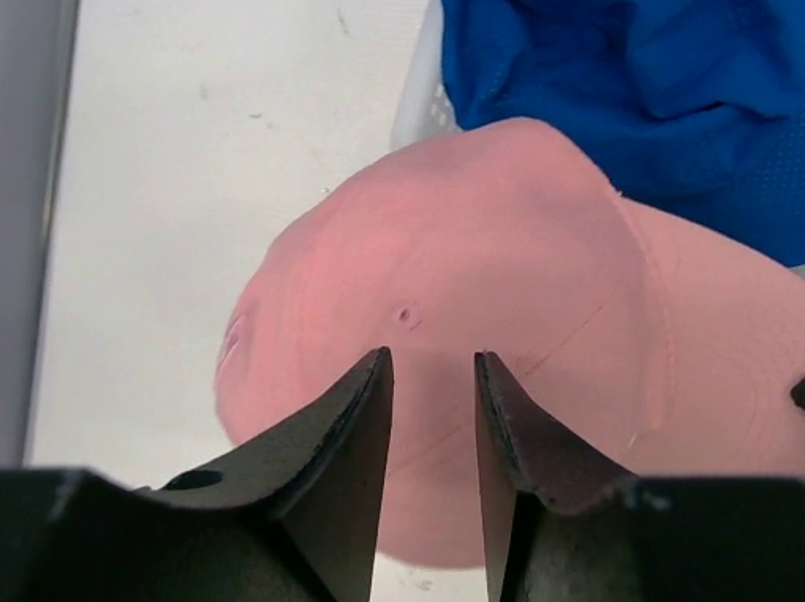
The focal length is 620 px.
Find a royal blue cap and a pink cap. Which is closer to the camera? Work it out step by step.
Royal blue cap: pixel (742, 90), depth ≈ 25.1 cm
Pink cap: pixel (666, 340), depth ≈ 22.5 cm
Depths: 22.5 < 25.1
Closer: pink cap
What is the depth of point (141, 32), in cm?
43.6
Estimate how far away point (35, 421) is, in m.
0.441
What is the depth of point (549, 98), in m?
0.302
